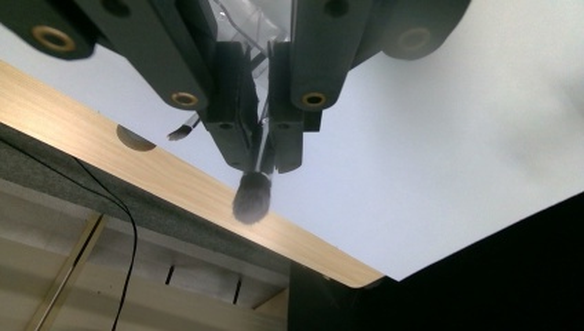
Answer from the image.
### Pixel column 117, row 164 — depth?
approximately 40.4 cm

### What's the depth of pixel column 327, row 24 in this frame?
approximately 5.0 cm

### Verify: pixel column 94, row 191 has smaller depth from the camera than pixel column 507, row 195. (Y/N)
N

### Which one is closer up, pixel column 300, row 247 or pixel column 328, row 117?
pixel column 328, row 117

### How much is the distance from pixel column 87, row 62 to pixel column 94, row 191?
approximately 126.8 cm

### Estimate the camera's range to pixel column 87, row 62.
approximately 29.3 cm

